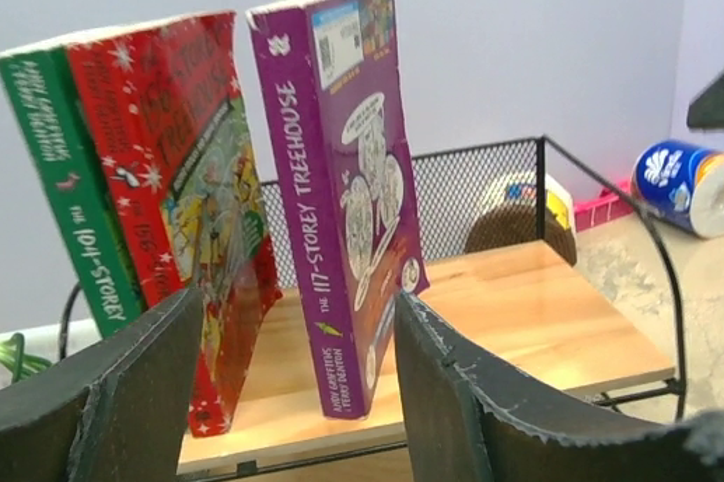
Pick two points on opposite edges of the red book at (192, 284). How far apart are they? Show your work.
Actual size ≈ 19.8 cm
Endpoints: (148, 23), (217, 433)
Size in the image = √((217 − 148)² + (433 − 23)²) = 416 px
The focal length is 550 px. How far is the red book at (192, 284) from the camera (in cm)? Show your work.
Depth = focal length × actual size ÷ size in the image = 550 × 19.8 ÷ 416 = 26.2 cm
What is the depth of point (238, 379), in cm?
30.3
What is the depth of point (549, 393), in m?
0.082
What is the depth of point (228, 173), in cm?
32.1
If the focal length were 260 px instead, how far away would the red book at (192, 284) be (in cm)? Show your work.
Depth = focal length × actual size ÷ size in the image = 260 × 19.8 ÷ 416 = 12.4 cm
